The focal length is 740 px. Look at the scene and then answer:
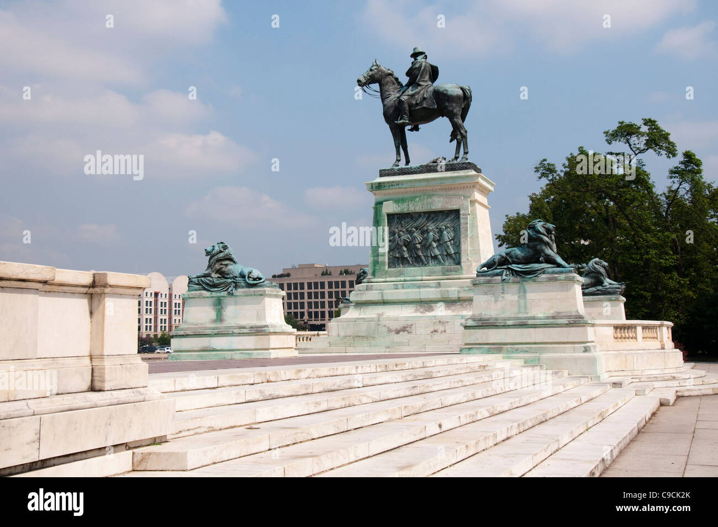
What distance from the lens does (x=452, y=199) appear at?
79.9 ft

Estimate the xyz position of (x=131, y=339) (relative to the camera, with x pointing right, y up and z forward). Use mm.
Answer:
(-1869, -621, 6035)

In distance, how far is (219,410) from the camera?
718 centimetres

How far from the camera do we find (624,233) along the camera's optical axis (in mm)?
44594

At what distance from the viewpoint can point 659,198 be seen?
4678 centimetres

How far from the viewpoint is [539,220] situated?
19203mm

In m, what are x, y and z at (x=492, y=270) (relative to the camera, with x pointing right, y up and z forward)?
(3.45, -0.17, 18.94)

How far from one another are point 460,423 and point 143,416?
4.20 m

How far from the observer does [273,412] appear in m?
7.39

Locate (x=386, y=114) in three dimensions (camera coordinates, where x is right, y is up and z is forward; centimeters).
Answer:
(98, 534, 2642)

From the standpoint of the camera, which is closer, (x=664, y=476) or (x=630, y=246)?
(x=664, y=476)

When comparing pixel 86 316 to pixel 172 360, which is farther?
pixel 172 360

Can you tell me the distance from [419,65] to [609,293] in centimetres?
1048

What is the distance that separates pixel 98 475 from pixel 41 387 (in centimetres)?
74

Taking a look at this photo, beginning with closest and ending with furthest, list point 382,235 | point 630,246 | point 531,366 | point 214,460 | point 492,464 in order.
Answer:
point 214,460
point 492,464
point 531,366
point 382,235
point 630,246

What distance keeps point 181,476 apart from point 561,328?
13.9m

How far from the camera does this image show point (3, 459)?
4652 millimetres

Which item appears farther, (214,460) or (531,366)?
(531,366)

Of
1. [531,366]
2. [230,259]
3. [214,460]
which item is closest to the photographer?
[214,460]

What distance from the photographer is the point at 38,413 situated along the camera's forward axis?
4.99 meters

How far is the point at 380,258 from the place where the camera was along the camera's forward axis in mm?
24938

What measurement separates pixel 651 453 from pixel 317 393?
4276mm

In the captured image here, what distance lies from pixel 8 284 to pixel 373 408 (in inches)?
173
